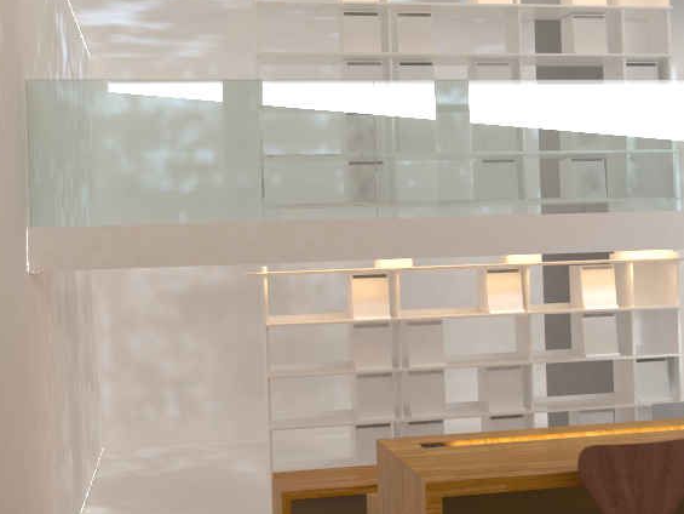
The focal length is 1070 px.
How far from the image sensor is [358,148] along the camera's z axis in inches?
231

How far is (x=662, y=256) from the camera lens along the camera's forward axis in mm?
7328

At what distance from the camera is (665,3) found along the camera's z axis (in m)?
7.36

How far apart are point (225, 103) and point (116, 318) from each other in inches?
216

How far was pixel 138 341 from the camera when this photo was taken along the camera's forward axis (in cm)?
1084

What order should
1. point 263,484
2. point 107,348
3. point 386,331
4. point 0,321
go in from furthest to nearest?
point 107,348
point 263,484
point 386,331
point 0,321

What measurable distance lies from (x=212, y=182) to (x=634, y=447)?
3205 mm

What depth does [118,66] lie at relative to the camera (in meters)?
10.8

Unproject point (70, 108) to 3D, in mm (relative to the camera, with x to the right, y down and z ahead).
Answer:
(-1405, -771, 5640)

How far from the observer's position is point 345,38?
7.05 metres

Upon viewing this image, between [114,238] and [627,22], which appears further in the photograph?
[627,22]

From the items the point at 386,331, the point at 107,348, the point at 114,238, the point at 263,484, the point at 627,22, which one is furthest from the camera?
the point at 107,348

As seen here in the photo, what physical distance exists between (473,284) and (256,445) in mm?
2839

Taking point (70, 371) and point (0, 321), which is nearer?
point (0, 321)

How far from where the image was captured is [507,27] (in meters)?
7.43

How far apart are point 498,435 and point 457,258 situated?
7.58 metres

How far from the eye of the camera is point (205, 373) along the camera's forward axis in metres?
11.0

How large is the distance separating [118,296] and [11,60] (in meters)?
5.86

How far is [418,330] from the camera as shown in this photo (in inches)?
281

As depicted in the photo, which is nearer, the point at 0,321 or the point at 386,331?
the point at 0,321

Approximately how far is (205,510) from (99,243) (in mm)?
3135

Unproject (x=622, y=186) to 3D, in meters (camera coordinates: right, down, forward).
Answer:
(1.62, -0.41, 6.12)

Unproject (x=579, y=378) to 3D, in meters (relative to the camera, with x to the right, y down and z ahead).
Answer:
(1.95, 1.00, 8.75)
